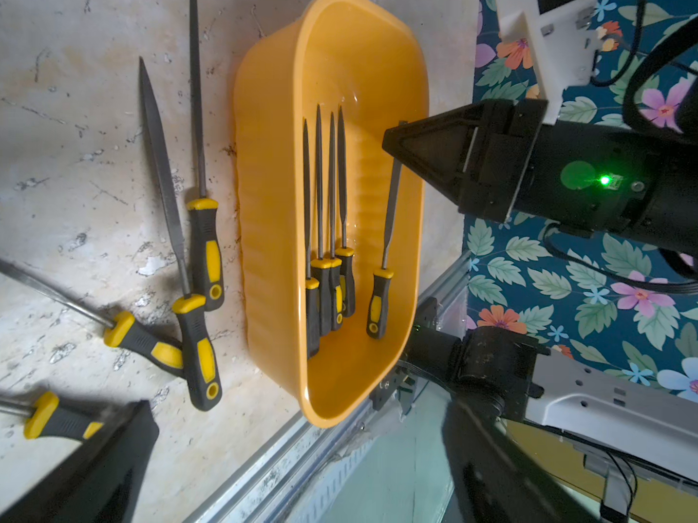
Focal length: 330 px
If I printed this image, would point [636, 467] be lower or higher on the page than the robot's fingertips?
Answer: lower
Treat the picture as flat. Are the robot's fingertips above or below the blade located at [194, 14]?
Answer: below
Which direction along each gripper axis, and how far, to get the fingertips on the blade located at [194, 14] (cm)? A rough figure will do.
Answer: left by 6 / up by 11 / forward by 15
